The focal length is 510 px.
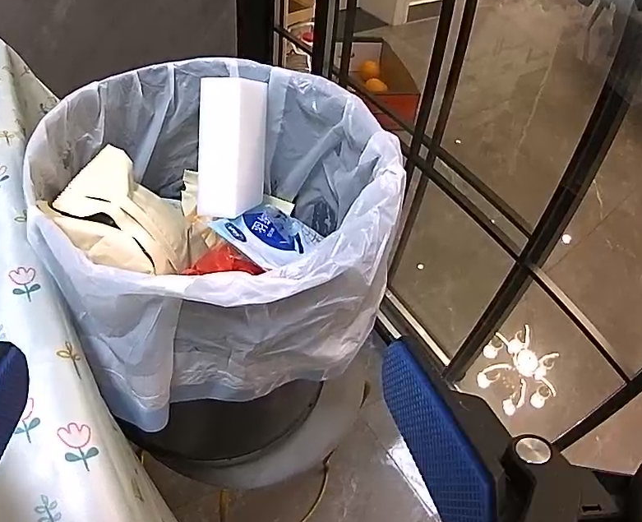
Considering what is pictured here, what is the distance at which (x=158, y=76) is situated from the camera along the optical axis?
37.7cm

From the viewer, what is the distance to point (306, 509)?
0.89 metres

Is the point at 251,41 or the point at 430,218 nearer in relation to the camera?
the point at 430,218

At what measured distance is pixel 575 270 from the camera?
63.9 centimetres

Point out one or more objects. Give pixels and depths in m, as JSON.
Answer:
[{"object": "white foam block", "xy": [233, 147], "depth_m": 0.348}, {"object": "trash bin", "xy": [220, 320], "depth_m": 0.248}]

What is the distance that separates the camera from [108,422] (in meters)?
0.22

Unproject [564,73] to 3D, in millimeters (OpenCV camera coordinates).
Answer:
(301, -208, 530)

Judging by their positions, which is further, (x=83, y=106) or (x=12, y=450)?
(x=83, y=106)

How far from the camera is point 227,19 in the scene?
949 mm

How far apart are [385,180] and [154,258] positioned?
0.17 metres

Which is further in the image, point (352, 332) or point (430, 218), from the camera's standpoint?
point (430, 218)

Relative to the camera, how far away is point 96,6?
0.75 m

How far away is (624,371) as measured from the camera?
0.60 m

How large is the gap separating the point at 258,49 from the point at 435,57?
51.4 centimetres

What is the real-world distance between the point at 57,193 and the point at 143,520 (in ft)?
0.77

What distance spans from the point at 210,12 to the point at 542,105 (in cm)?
66.8

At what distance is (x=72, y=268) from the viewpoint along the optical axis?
22.9 cm

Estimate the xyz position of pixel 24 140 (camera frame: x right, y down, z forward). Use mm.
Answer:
(-218, -88, 325)
